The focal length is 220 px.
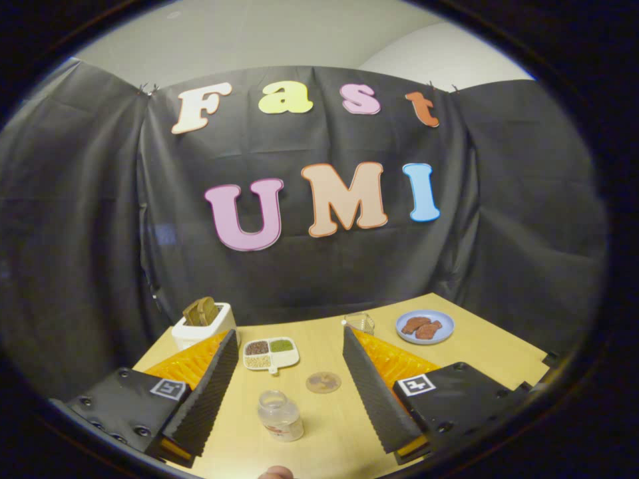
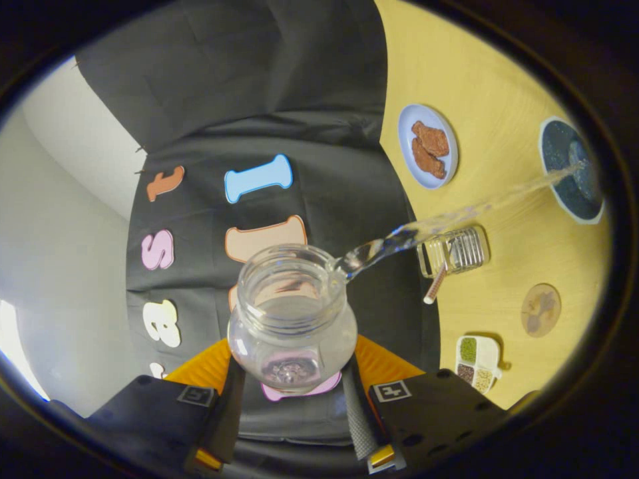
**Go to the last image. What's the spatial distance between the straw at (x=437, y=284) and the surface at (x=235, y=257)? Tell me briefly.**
Looks like 645 mm.

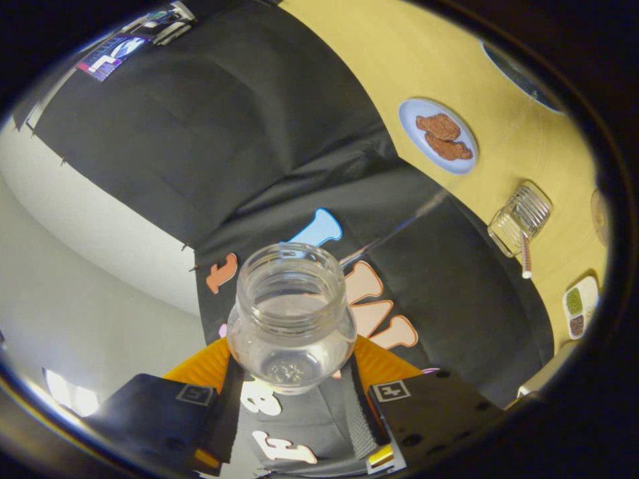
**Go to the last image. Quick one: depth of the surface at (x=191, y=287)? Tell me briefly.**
The surface at (x=191, y=287) sits about 1556 mm away.

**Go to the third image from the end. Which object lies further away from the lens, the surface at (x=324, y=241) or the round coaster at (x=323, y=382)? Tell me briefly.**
I'd go with the surface at (x=324, y=241).

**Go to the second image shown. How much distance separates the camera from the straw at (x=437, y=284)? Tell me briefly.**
It's about 302 mm away.

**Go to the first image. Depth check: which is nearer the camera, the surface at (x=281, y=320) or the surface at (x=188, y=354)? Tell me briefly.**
The surface at (x=188, y=354) is nearer.

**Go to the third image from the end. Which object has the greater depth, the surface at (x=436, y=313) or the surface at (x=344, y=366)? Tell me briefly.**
the surface at (x=436, y=313)

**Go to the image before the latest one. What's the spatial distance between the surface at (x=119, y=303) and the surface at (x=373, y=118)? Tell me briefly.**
It's about 2198 mm.

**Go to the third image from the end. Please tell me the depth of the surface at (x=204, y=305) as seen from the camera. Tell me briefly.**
That's 481 mm.

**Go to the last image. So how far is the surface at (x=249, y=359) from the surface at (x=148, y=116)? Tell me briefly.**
Roughly 814 mm.

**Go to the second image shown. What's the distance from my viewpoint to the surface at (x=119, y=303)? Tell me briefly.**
I'd estimate 1105 mm.

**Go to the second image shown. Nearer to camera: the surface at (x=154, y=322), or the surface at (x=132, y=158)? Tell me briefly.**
The surface at (x=154, y=322).

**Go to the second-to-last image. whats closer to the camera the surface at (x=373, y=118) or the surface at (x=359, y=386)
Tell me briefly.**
The surface at (x=359, y=386) is closer.

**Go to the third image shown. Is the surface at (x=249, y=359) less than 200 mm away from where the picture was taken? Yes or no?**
Yes

